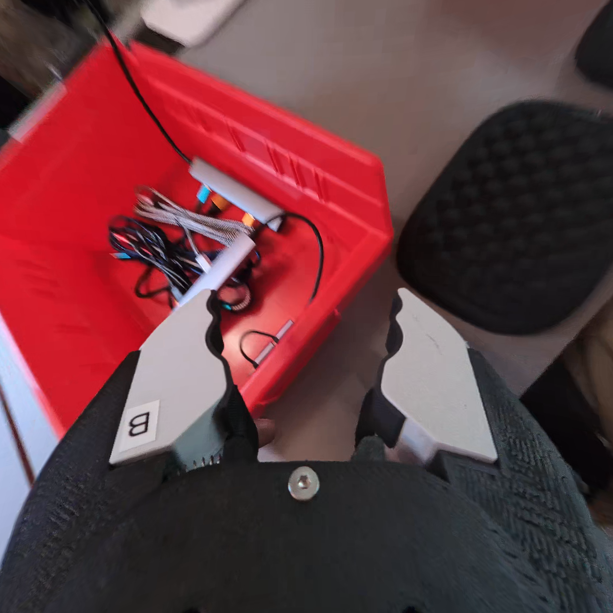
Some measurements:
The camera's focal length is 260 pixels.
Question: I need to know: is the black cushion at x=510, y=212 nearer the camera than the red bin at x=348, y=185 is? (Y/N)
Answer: N

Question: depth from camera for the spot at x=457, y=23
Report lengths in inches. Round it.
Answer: 10 inches

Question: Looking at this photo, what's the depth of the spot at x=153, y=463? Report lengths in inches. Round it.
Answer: 2 inches

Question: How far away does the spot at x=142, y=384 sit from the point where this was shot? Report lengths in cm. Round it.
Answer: 7 centimeters

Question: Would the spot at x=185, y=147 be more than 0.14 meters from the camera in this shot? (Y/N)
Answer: Y

